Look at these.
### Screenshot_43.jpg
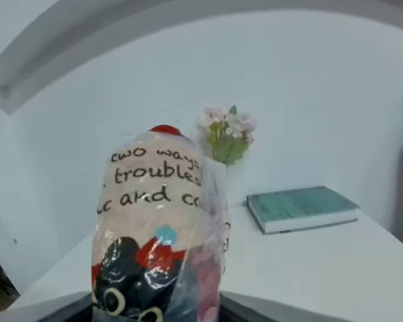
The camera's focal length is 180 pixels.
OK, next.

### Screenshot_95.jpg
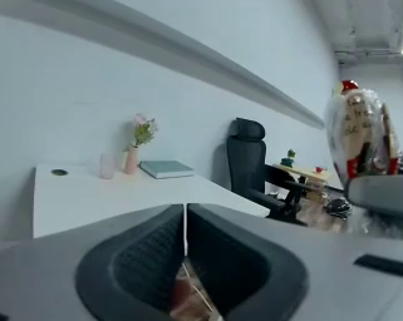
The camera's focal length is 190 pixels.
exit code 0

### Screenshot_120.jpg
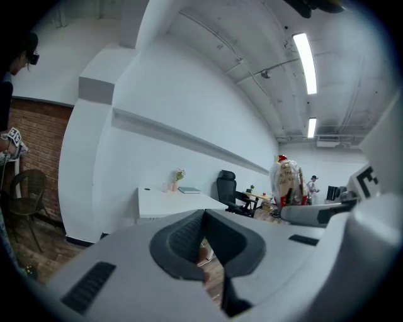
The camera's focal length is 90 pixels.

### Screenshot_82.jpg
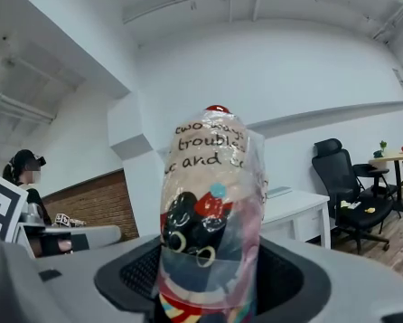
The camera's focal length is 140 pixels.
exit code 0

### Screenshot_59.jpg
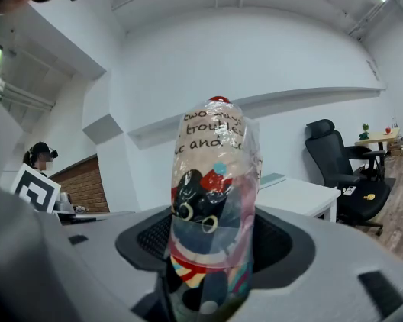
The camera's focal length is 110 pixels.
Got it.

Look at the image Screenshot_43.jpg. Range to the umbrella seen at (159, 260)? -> 6.5 cm
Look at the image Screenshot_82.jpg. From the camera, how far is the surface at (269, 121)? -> 129.9 cm
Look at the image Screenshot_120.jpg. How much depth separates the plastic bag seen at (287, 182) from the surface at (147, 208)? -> 40.2 cm
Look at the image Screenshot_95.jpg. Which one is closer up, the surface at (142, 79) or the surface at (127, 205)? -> The surface at (127, 205)
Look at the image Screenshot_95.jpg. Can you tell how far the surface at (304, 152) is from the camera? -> 311.4 cm
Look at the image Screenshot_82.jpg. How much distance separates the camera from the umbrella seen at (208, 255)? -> 6.7 cm
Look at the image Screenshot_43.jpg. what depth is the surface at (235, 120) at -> 39.9 cm
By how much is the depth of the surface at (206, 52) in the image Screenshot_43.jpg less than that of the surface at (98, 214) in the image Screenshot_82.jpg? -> 110.9 cm
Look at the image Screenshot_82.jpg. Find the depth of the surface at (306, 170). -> 126.4 cm
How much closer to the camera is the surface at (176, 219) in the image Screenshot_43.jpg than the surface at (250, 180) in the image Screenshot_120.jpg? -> 238.5 cm
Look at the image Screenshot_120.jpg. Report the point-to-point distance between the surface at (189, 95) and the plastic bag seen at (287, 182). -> 138.8 cm
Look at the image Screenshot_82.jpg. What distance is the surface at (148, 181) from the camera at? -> 131.8 cm
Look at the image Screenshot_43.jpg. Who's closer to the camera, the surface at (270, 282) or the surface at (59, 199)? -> The surface at (270, 282)
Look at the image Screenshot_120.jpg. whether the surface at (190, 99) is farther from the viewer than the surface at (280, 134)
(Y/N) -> N
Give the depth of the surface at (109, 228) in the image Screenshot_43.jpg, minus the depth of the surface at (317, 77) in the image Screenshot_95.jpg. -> -241.0 cm
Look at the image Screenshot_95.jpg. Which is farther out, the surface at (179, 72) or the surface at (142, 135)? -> The surface at (179, 72)
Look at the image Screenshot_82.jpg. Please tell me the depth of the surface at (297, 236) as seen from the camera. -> 115.6 cm
